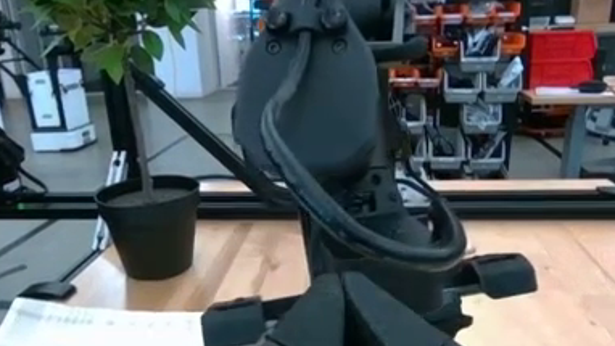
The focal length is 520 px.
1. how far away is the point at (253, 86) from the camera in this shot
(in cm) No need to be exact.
22
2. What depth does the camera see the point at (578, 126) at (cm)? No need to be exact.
294
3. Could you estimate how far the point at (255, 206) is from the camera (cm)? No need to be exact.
80
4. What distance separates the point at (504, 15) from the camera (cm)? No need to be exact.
240
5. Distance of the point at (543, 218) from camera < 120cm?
yes
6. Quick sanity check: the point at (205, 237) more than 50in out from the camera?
no
